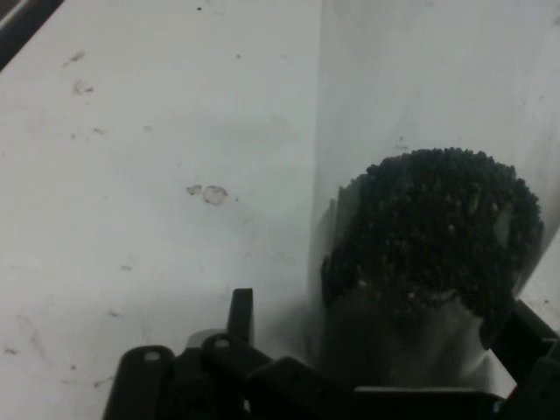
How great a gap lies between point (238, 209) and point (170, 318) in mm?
65

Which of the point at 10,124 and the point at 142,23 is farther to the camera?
the point at 142,23

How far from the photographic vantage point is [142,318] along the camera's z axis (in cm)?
21.0

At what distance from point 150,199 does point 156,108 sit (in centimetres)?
7.6

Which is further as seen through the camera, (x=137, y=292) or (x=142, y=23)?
(x=142, y=23)

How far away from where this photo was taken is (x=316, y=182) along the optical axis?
0.263 m

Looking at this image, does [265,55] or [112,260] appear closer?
[112,260]

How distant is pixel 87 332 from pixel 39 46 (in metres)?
0.234

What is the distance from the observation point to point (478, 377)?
18.5 centimetres

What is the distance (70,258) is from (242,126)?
117 mm

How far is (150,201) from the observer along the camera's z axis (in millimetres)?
255

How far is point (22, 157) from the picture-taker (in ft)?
0.911

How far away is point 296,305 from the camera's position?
0.212 m

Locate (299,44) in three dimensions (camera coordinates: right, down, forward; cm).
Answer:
(1.3, -11.2, 35.8)

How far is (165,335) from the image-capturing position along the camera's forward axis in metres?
0.204

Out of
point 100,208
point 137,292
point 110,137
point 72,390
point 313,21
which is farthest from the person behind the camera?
point 313,21

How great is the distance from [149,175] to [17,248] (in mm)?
69

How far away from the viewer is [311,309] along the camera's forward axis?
8.32 inches

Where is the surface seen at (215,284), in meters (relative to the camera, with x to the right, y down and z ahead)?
(-0.027, 0.031, 0.220)

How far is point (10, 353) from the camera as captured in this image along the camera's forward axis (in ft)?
0.655

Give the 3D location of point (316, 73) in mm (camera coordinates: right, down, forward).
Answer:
(22, -85, 333)

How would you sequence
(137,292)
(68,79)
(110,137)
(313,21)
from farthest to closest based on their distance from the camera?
(313,21)
(68,79)
(110,137)
(137,292)

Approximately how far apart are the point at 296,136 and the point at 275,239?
0.076 m
